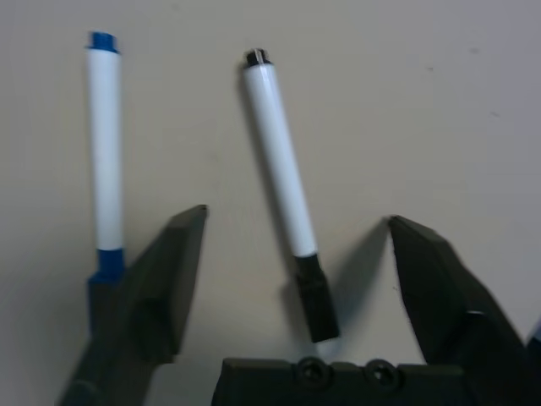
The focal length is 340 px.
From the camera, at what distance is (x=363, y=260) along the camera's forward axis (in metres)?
0.138

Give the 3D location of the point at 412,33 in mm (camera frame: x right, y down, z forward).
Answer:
(53, -62, 120)

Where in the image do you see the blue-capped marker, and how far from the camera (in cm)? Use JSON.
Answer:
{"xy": [106, 144], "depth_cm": 12.3}

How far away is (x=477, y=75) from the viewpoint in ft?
0.408

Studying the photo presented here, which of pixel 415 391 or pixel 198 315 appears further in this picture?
pixel 198 315

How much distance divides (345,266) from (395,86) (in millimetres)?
73

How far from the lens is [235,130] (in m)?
0.124

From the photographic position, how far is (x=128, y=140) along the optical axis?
12.3cm

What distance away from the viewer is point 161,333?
87 millimetres

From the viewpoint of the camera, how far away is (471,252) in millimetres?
139

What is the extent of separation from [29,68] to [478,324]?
0.158 m

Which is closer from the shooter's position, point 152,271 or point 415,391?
point 415,391

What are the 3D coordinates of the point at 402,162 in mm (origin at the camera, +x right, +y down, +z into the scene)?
(53, -16, 130)

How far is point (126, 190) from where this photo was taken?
0.127m

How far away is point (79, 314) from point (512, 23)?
20.3cm

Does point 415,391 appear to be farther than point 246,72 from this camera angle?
No

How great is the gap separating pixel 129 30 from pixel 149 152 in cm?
4.3

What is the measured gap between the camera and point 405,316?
14.4 centimetres
